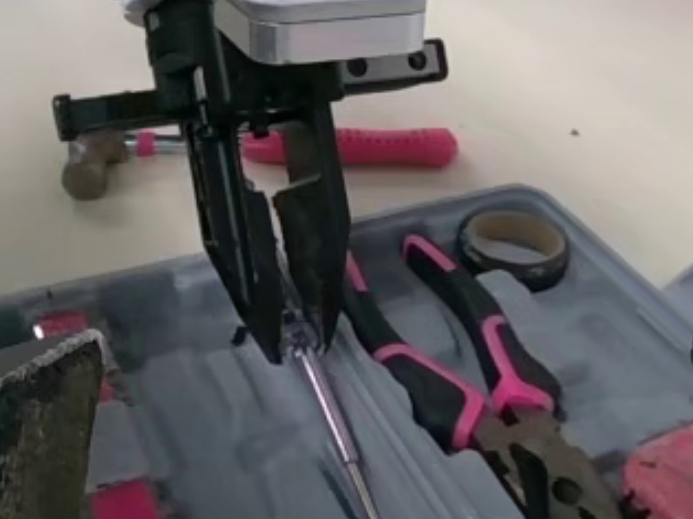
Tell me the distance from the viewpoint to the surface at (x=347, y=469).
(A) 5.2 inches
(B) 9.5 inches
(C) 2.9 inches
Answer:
B
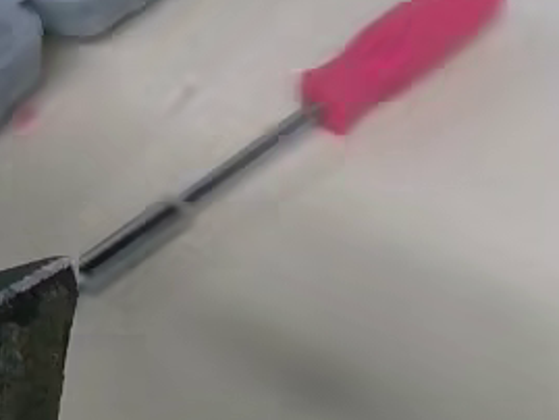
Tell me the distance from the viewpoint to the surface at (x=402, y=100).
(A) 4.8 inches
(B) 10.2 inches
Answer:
B
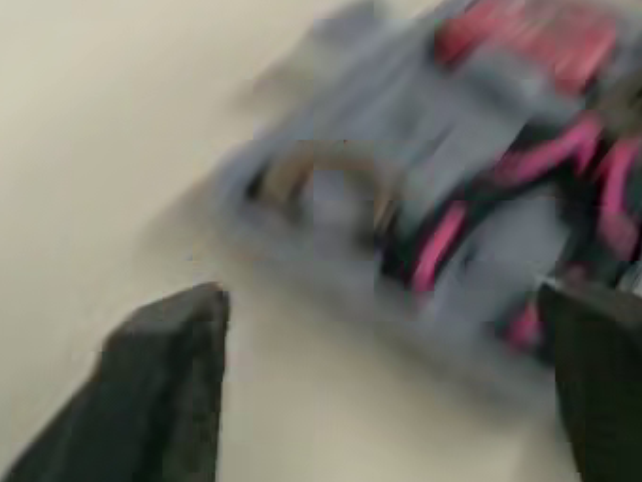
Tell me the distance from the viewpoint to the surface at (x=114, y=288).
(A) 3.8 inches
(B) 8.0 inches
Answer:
B
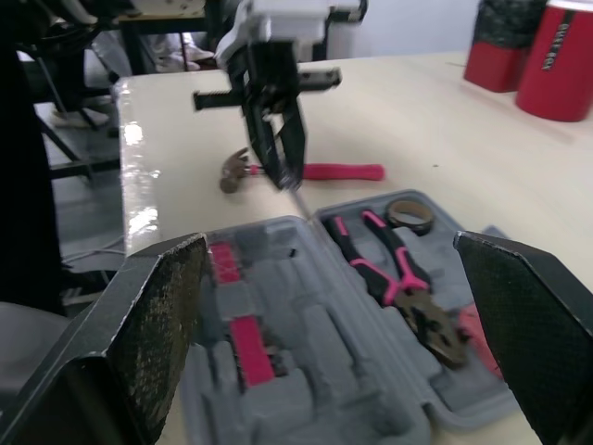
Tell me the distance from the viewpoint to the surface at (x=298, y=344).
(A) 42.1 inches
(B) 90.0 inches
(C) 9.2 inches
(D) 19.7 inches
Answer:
C
